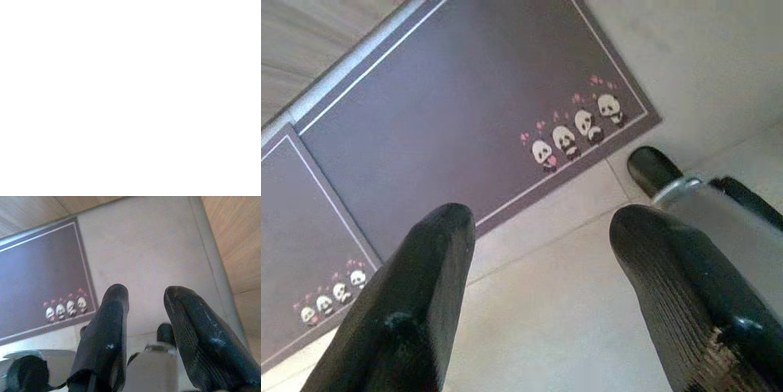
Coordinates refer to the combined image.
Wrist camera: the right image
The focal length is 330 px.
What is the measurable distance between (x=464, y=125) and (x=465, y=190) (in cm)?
13.3

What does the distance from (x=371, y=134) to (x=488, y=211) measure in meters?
0.305

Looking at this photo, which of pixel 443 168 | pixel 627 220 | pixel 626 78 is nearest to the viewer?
pixel 627 220

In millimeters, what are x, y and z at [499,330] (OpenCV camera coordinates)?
(-56, 294, 719)

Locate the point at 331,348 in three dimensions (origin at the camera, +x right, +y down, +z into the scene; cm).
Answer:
(-4.2, 3.3, 7.1)

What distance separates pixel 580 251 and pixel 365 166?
0.497 metres

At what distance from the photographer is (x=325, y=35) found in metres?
0.598

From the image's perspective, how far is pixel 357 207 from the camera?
0.741 m

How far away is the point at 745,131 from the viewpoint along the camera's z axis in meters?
0.568

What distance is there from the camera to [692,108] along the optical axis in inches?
22.84

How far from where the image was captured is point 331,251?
2.533 feet

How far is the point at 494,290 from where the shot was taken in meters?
0.708

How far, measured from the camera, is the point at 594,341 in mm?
674

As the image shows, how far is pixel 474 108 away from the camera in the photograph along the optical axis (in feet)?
2.134

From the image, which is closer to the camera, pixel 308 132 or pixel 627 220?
pixel 627 220

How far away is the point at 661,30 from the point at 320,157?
756 mm

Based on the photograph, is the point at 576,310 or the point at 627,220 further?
the point at 576,310

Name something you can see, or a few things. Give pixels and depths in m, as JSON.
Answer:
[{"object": "floor mat", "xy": [425, 139], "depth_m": 0.681}]
